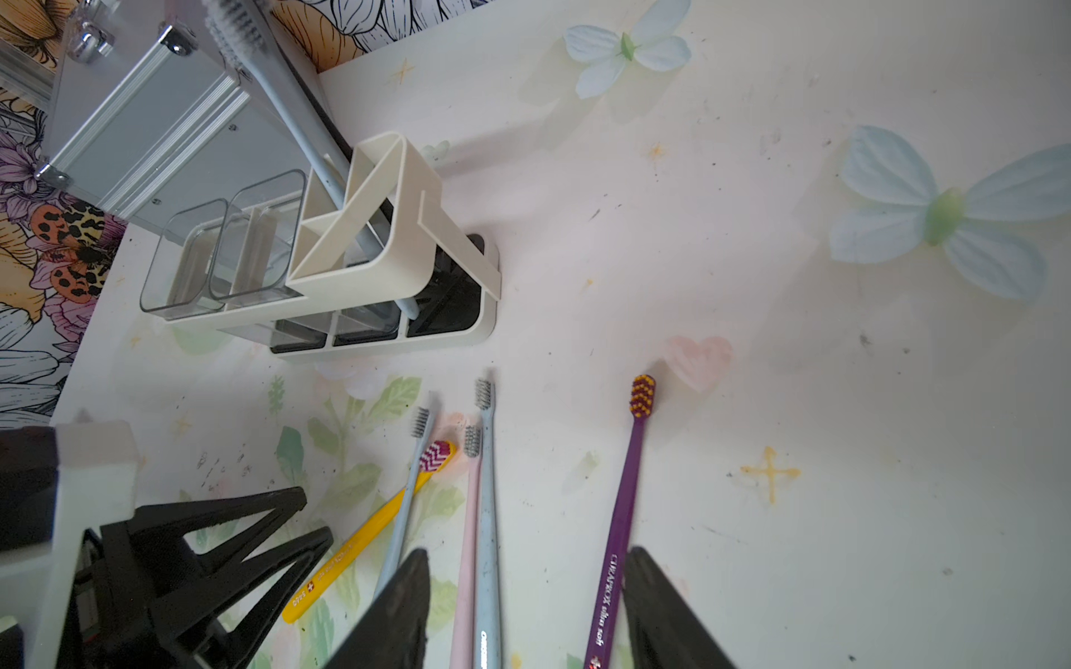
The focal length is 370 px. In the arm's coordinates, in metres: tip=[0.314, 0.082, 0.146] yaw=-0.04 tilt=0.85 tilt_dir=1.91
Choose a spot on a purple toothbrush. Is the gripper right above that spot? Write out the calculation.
Purple toothbrush: pixel (600, 639)
Going straight down, the gripper lands at: (619, 515)
Gap right in the picture ≈ -0.013 m
Gap up in the picture ≈ -0.058 m
Picture right, in the arm's axes = (cos(yaw), sin(yaw)) = (cos(-0.04), sin(-0.04)) = (0.999, -0.040)
Picture up, in the arm's axes = (-sin(yaw), cos(yaw)) = (0.040, 0.999)
Move = gap right · picture right + gap up · picture up = -0.013 · (0.999, -0.040) + (-0.058) · (0.040, 0.999) = (-0.015, -0.057) m
Goal = tip + move = (0.314, 0.082) + (-0.015, -0.057) = (0.299, 0.025) m
Distance to move = √((-0.015)² + (-0.057)²) = 0.059 m
Lined up (within 0.02 m)? 0.059 ≥ 0.02, so no
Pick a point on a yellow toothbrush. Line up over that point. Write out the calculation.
Yellow toothbrush: pixel (440, 451)
Going straight down, the gripper lands at: (619, 515)
Gap right in the picture ≈ -0.122 m
Gap up in the picture ≈ 0.035 m
Picture right, in the arm's axes = (cos(yaw), sin(yaw)) = (cos(-0.04), sin(-0.04)) = (0.999, -0.040)
Picture up, in the arm's axes = (-sin(yaw), cos(yaw)) = (0.040, 0.999)
Move = gap right · picture right + gap up · picture up = -0.122 · (0.999, -0.040) + 0.035 · (0.040, 0.999) = (-0.120, 0.040) m
Goal = tip + move = (0.314, 0.082) + (-0.120, 0.040) = (0.194, 0.122) m
Distance to move = √((-0.120)² + 0.040²) = 0.126 m
Lined up to begin with (within 0.02 m)? 0.126 ≥ 0.02, so no
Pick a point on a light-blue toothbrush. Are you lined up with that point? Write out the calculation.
Light-blue toothbrush: pixel (488, 616)
Going straight down, the gripper lands at: (619, 515)
Gap right in the picture ≈ -0.082 m
Gap up in the picture ≈ -0.056 m
Picture right, in the arm's axes = (cos(yaw), sin(yaw)) = (cos(-0.04), sin(-0.04)) = (0.999, -0.040)
Picture up, in the arm's axes = (-sin(yaw), cos(yaw)) = (0.040, 0.999)
Move = gap right · picture right + gap up · picture up = -0.082 · (0.999, -0.040) + (-0.056) · (0.040, 0.999) = (-0.084, -0.053) m
Goal = tip + move = (0.314, 0.082) + (-0.084, -0.053) = (0.230, 0.029) m
Distance to move = √((-0.084)² + (-0.053)²) = 0.099 m
Lined up (within 0.02 m)? 0.099 ≥ 0.02, so no
